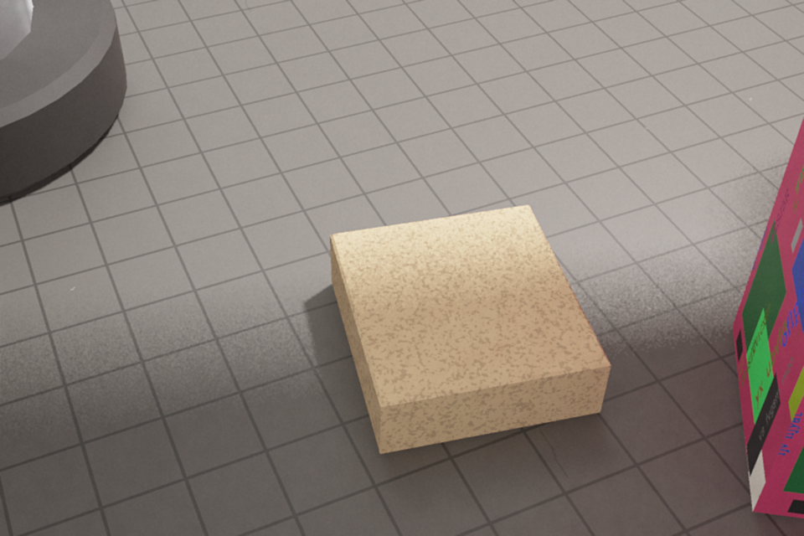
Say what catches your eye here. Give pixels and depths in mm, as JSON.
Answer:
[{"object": "box", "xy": [464, 328], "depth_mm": 303}]

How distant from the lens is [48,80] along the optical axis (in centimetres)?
36.7

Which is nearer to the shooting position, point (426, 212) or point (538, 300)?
point (538, 300)

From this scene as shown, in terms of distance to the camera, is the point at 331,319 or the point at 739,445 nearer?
the point at 739,445

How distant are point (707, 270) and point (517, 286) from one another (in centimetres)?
7.8

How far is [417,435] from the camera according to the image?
295 mm

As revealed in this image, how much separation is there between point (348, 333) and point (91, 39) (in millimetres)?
156

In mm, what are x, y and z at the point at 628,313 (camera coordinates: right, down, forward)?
(73, 15, 339)

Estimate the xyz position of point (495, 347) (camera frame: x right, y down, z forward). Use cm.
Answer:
(2.6, 2.3, 29.8)

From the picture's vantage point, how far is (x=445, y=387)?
0.287 metres

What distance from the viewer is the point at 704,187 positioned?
1.269 ft

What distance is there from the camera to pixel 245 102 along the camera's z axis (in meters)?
0.420

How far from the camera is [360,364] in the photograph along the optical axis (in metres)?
0.308

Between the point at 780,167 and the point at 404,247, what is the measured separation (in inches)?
6.28

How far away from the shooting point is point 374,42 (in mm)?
455

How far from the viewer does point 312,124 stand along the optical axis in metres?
0.411
